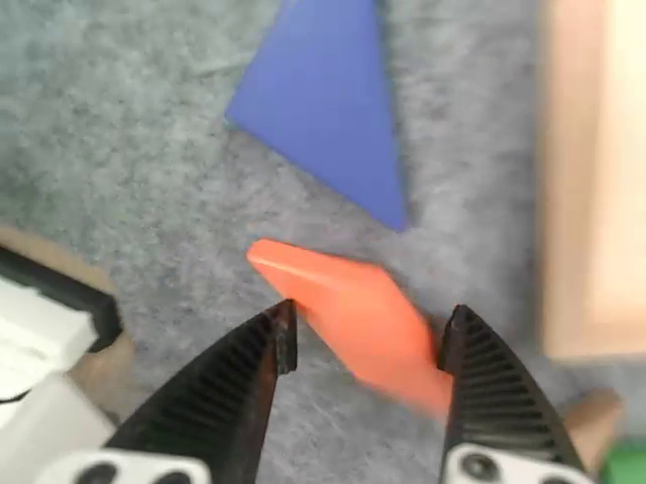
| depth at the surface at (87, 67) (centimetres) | 25.8 |
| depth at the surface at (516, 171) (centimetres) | 24.7 |
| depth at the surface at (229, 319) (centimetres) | 33.3 |
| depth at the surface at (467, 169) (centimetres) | 25.0 |
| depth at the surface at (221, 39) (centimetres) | 23.8 |
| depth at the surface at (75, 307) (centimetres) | 32.9 |
